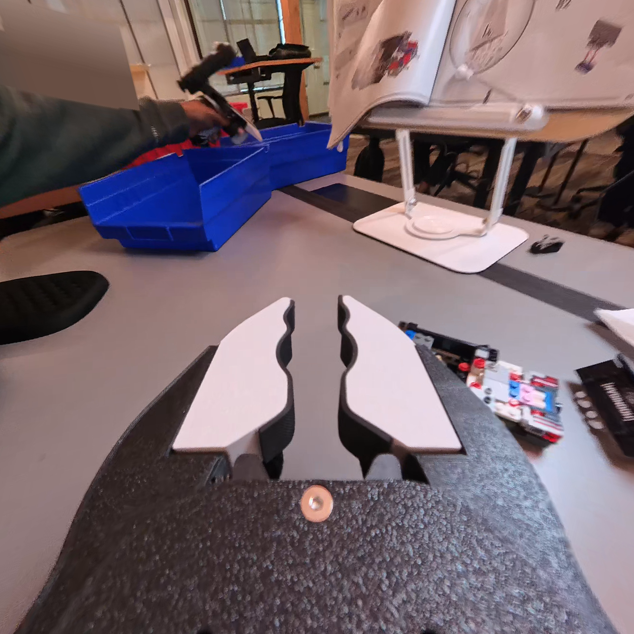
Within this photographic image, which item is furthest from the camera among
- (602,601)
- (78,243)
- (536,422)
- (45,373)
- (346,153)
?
(346,153)

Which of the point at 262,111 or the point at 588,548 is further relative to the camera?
the point at 262,111

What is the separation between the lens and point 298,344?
26.8 cm

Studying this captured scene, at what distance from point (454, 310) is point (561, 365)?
0.098m

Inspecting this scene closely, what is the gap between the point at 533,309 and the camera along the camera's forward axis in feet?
0.916

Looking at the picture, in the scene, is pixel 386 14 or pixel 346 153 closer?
pixel 386 14

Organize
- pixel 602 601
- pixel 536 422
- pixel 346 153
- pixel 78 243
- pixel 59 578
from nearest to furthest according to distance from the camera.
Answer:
1. pixel 59 578
2. pixel 602 601
3. pixel 536 422
4. pixel 78 243
5. pixel 346 153

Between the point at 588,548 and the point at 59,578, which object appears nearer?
the point at 59,578

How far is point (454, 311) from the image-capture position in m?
0.286

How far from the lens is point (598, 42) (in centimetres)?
20.6

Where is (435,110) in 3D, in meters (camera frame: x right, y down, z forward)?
(0.130, -0.227, 0.292)

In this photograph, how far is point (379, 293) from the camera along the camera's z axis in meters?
0.320

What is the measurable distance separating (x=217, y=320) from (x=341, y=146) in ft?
1.175

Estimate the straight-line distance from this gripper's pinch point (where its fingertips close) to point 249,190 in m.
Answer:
0.449

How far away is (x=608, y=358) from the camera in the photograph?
0.228 metres

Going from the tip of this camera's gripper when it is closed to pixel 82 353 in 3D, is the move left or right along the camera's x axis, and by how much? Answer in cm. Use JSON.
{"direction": "left", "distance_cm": 24.8}

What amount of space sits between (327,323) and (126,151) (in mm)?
465

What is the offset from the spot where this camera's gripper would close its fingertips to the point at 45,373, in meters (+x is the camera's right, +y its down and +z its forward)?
(-0.268, 0.064, 0.119)

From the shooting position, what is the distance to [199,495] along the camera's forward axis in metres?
0.051

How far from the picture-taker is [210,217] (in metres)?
0.400

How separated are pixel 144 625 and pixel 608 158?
4.626 m

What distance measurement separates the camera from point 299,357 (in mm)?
255

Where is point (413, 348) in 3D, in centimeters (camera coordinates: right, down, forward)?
(3.4, 1.1, 9.4)

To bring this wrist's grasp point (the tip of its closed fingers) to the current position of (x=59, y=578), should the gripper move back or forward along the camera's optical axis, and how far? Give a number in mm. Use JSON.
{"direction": "back", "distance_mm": 100}

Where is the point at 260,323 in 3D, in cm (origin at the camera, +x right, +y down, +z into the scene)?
(-2.3, 0.3, 10.6)

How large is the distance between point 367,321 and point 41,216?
0.898 meters

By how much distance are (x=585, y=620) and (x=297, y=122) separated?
160.97 inches
